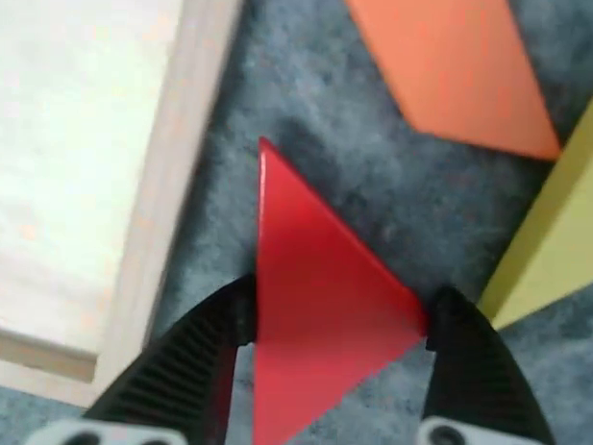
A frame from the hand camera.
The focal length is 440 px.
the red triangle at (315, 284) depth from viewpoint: 11.1 centimetres
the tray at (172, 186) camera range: 10.5 centimetres
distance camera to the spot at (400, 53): 9.0 centimetres
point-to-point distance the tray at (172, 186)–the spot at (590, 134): 9.0 centimetres
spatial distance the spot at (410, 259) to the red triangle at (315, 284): 2.8 centimetres
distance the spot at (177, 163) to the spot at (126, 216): 2.2 centimetres
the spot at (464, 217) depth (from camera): 11.3 centimetres
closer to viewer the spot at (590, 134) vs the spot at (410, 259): The spot at (590, 134)
